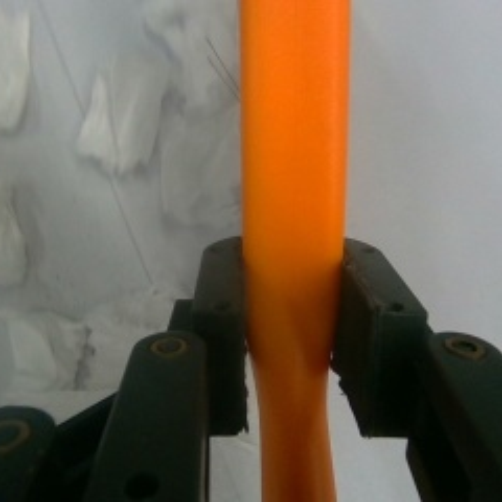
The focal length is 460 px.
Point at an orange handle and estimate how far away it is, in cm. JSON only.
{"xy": [293, 30], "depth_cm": 8.3}
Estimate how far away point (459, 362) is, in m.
0.067
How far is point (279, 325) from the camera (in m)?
0.094
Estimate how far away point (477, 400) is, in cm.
5.9
